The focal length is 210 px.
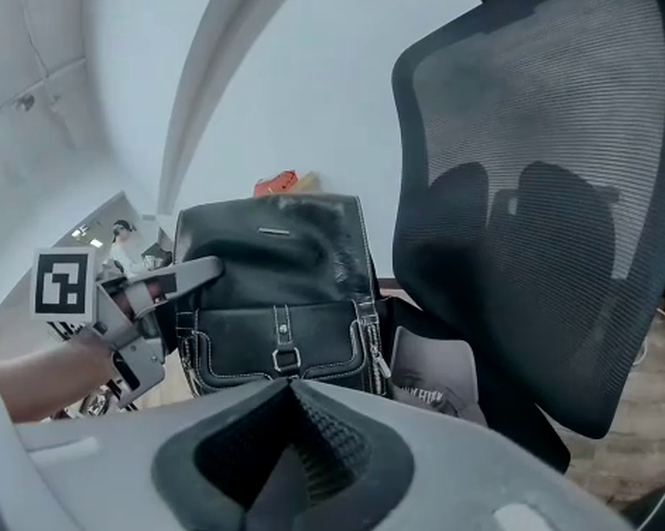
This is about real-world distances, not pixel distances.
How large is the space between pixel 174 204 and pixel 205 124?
161.8 cm

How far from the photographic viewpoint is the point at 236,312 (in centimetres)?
20.4

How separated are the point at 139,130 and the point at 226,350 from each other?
201.9 cm

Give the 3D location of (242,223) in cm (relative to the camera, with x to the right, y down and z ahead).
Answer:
(-10.3, -5.0, 23.1)

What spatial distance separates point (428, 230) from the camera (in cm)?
38.0

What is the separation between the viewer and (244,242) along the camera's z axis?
0.23 m

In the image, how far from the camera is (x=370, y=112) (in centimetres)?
61.7

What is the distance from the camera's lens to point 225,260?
0.717 feet

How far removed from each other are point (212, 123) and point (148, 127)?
24.20 inches

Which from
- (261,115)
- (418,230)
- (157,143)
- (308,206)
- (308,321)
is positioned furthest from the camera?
(157,143)

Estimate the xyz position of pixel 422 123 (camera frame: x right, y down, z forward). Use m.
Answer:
(0.193, -0.288, 0.394)

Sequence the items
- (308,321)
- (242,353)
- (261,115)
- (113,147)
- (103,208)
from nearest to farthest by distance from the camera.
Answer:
(242,353) → (308,321) → (261,115) → (113,147) → (103,208)

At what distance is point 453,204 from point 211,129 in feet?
4.28

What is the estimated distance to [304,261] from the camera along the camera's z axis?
0.24 metres

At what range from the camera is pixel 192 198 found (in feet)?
5.62

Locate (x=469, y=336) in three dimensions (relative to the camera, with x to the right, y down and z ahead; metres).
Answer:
(0.233, 0.114, 0.328)

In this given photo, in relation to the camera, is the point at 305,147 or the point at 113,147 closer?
the point at 305,147

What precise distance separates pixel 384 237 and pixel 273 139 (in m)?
0.67

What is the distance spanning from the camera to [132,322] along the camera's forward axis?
0.12 meters

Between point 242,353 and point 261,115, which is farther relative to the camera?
point 261,115

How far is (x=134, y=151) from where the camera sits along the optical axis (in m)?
1.38

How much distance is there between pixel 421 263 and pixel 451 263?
66 mm

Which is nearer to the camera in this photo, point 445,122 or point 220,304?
point 220,304
